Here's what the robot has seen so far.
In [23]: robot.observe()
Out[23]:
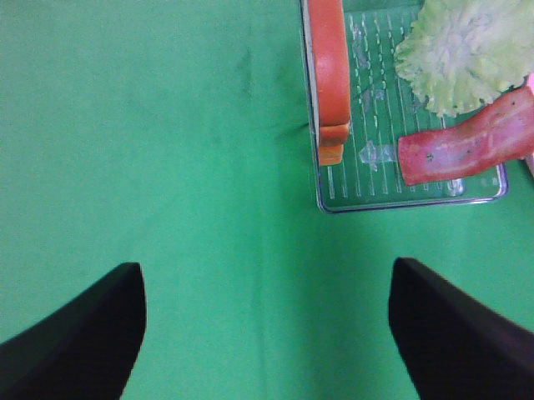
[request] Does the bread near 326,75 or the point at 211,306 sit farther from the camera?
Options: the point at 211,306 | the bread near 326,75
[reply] the point at 211,306
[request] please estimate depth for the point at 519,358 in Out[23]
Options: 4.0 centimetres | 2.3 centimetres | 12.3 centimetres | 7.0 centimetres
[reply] 7.0 centimetres
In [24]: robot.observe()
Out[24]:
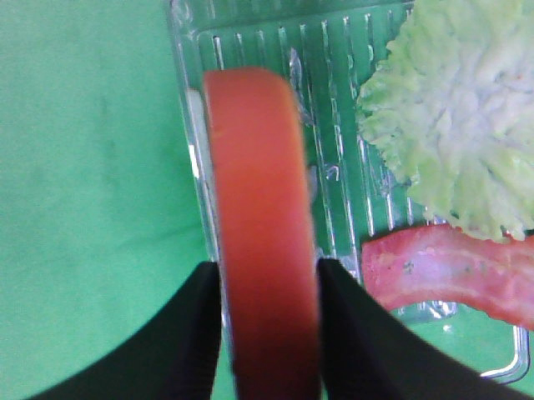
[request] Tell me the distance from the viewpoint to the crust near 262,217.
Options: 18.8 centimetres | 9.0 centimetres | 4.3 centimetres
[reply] 9.0 centimetres
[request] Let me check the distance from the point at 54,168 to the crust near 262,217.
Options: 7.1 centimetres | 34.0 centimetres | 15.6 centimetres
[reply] 15.6 centimetres
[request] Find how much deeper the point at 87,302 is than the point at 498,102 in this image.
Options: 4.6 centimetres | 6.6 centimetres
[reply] 4.6 centimetres
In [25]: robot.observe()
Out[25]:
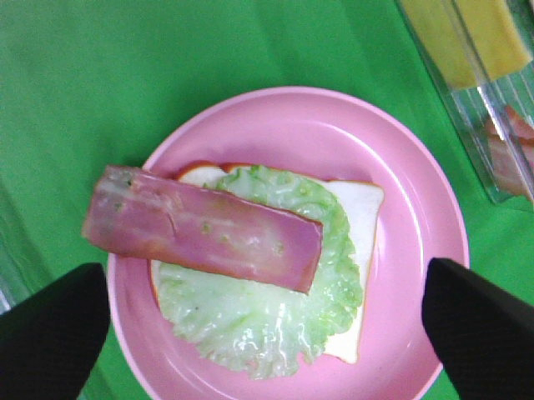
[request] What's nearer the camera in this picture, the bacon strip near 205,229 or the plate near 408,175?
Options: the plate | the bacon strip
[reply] the bacon strip
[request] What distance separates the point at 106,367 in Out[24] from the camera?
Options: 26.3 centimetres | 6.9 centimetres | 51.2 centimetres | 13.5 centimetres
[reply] 6.9 centimetres
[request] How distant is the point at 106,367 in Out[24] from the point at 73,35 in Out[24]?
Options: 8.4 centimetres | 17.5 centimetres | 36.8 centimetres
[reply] 17.5 centimetres
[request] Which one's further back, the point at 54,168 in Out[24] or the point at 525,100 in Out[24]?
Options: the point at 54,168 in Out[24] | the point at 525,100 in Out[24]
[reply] the point at 54,168 in Out[24]
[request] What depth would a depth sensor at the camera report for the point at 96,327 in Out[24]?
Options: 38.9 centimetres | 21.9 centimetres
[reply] 21.9 centimetres
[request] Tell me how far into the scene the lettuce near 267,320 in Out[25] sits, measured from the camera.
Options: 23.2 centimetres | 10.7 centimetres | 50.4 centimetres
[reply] 23.2 centimetres
